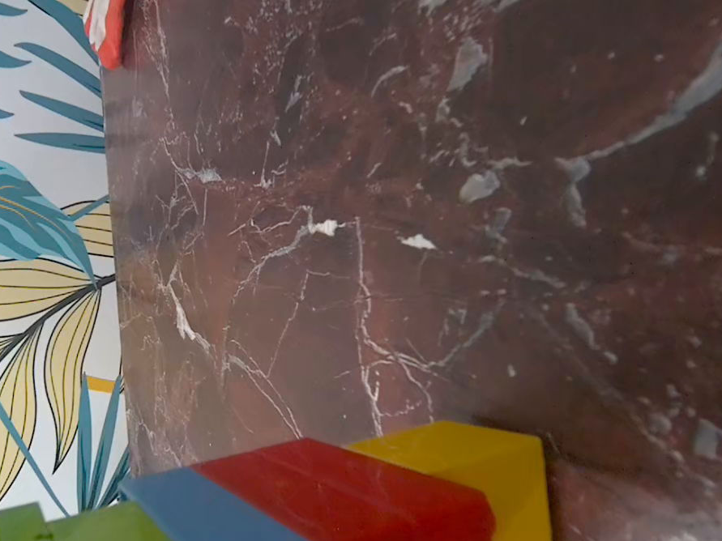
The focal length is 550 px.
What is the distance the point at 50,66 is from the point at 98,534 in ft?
2.127

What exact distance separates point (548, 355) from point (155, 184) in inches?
13.48

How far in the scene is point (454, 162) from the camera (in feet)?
0.570

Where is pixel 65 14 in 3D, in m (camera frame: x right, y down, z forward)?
(-0.348, -0.284, 0.601)

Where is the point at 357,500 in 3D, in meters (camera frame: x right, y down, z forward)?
(-0.001, 0.044, 0.112)

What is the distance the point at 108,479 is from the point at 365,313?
57.8 cm

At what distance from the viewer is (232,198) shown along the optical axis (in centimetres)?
29.8

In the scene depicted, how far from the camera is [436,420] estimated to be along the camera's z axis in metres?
0.184

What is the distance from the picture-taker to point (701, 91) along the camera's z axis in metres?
0.126

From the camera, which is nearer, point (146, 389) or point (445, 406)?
point (445, 406)

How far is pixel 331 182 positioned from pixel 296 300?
55 millimetres

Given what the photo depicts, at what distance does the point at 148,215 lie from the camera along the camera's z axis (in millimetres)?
435

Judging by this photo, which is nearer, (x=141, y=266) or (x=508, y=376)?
(x=508, y=376)

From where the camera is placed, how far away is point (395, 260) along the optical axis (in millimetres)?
195

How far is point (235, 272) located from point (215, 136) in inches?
2.99

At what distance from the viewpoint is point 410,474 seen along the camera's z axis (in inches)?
4.97

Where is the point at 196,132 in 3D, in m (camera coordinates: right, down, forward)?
(-0.104, -0.081, 0.336)

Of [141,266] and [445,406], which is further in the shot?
[141,266]

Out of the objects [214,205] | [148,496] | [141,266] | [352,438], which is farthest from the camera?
[141,266]

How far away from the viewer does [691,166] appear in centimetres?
12.7

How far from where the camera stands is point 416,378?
0.191 meters

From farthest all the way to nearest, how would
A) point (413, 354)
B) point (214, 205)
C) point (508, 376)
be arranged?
point (214, 205), point (413, 354), point (508, 376)

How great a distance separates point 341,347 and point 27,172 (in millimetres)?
531
